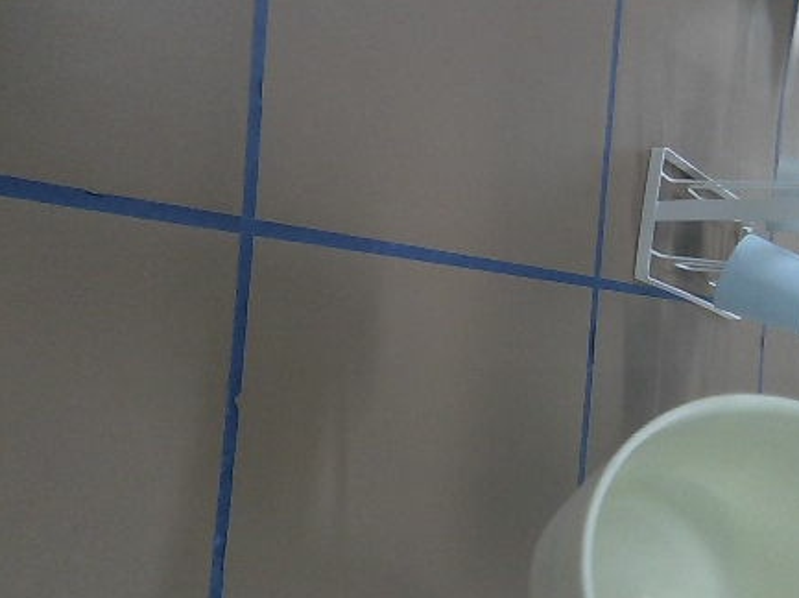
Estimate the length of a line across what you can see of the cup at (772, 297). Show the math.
Real span ~ 7.0 cm
Edges: (761, 322), (792, 253)
Apparent span = sqrt((792 - 761)**2 + (322 - 253)**2) = 76 px
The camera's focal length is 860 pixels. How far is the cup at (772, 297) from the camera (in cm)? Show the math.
Depth = focal length * real span / apparent span = 860 * 7.0 / 76 = 79.2 cm
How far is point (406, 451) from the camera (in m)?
0.62
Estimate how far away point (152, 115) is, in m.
0.46
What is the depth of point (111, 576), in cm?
45.7
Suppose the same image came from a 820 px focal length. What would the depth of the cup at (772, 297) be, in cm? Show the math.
Depth = focal length * real span / apparent span = 820 * 7.0 / 76 = 75.5 cm
